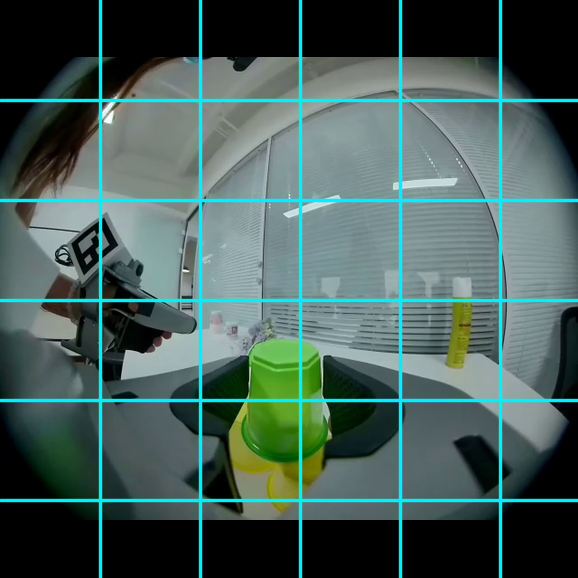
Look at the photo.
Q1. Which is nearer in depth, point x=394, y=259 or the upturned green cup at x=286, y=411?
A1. Between point x=394, y=259 and the upturned green cup at x=286, y=411, the lens is nearest to the upturned green cup at x=286, y=411.

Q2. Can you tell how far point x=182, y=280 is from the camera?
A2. The distance from the camera to point x=182, y=280 is 190.6 cm.

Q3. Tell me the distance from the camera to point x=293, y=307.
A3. The depth of point x=293, y=307 is 63.2 cm.

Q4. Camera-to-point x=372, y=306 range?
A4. From the lens, point x=372, y=306 is about 44.1 cm away.

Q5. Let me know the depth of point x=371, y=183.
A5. By my estimate, point x=371, y=183 is 43.3 cm from the camera.

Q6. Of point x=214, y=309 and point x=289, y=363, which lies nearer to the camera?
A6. When point x=214, y=309 and point x=289, y=363 are compared by distance to the camera, the closer is point x=289, y=363.

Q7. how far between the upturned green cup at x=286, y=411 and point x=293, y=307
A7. The vector from the upturned green cup at x=286, y=411 to point x=293, y=307 has a length of 55.2 cm.

